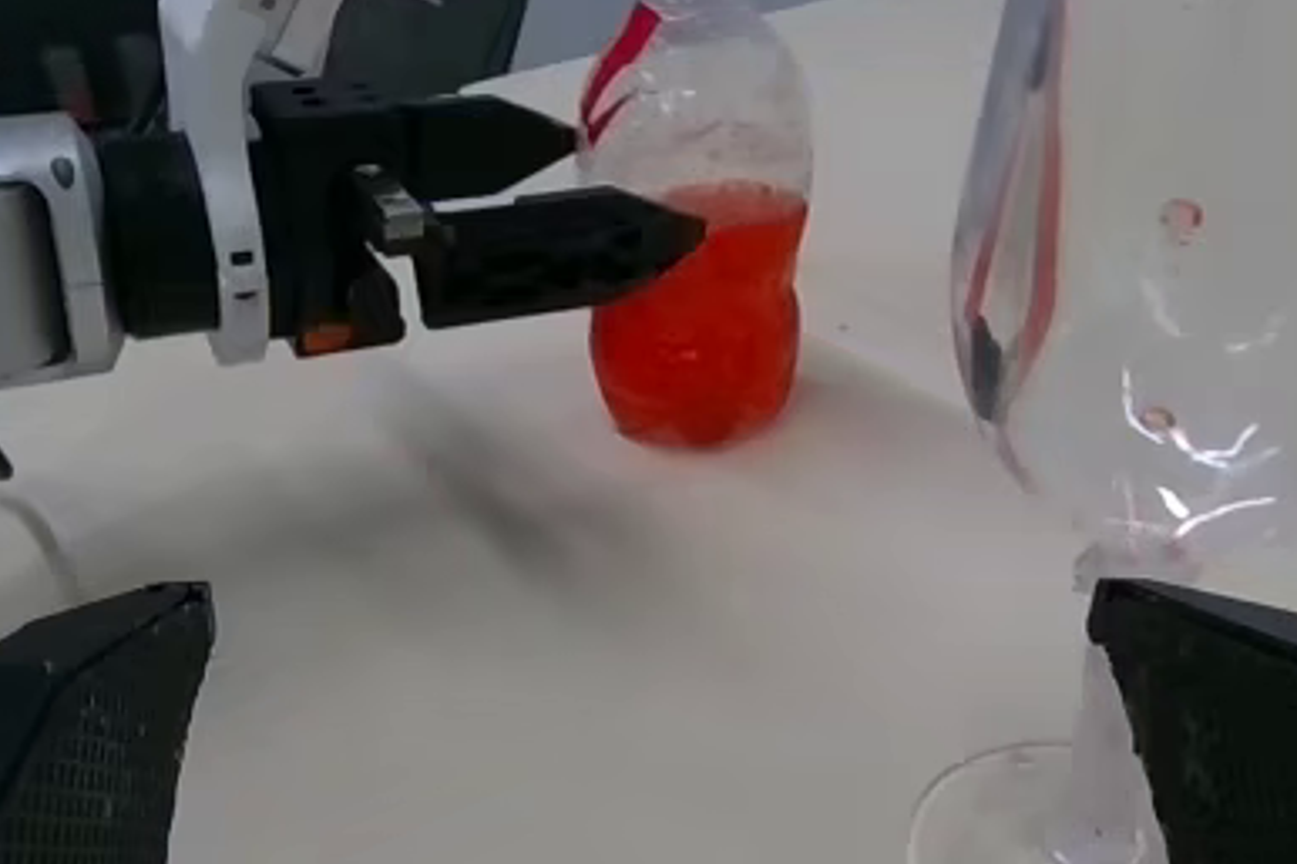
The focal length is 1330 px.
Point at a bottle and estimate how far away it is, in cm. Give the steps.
Position in the image: (693, 109)
Edge pixels: (582, 164), (811, 164)
Span in pixels = 811 - 582 = 229 px
Real span ≈ 6.5 cm
Distance = focal length × real span / span in pixels = 1330 × 6.5 / 229 = 37.8 cm
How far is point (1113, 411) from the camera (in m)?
0.179
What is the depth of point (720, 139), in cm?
35.5
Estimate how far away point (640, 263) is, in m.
0.336
